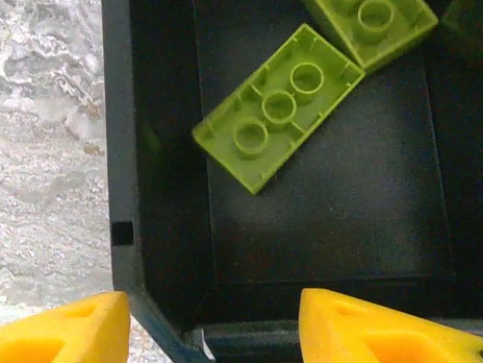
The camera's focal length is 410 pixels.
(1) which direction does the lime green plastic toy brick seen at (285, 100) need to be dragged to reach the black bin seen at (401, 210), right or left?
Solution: right
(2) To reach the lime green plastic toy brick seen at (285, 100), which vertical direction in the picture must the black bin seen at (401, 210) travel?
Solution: up
